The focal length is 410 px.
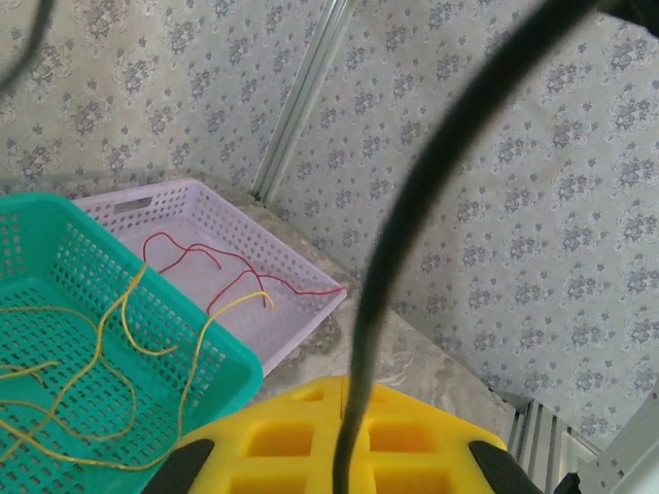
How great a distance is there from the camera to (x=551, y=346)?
728 millimetres

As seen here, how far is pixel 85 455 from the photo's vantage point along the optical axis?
365 mm

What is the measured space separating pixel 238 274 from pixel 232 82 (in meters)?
0.334

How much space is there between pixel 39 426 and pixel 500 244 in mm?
703

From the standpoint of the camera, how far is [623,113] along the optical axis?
60.3 centimetres

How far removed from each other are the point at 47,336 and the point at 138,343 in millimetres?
95

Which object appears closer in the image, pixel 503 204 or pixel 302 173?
pixel 503 204

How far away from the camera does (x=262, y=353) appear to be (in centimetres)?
55.9

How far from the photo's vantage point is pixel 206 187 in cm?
68.7

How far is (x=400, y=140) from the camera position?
2.583 ft

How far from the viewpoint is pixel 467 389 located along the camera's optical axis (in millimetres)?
701

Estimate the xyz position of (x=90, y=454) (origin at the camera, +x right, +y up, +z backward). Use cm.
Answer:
(-22.5, -19.0, -36.8)

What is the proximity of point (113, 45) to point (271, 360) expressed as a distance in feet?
1.444

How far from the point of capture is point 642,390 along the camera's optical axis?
670mm

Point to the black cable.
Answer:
(368, 309)

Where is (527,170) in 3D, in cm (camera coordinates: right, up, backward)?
(33.0, 13.2, -68.6)

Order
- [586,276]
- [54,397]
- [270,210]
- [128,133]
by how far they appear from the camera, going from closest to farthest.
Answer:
[54,397], [128,133], [586,276], [270,210]
